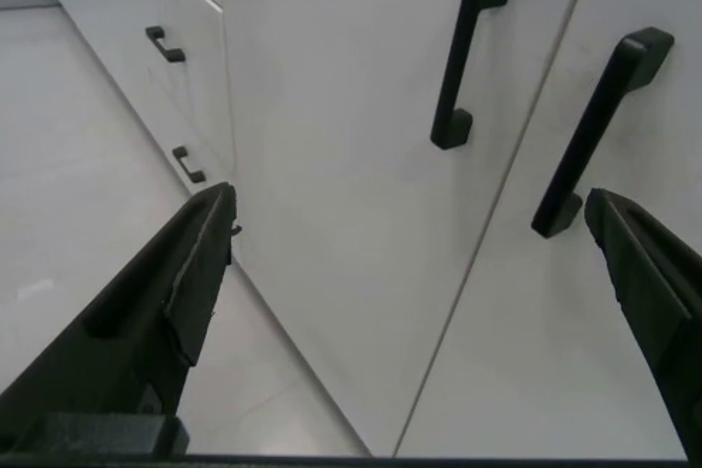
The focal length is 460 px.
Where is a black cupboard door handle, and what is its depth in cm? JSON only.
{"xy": [641, 50], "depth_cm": 17.1}
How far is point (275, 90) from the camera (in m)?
0.466
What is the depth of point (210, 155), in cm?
72.3
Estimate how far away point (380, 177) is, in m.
0.368
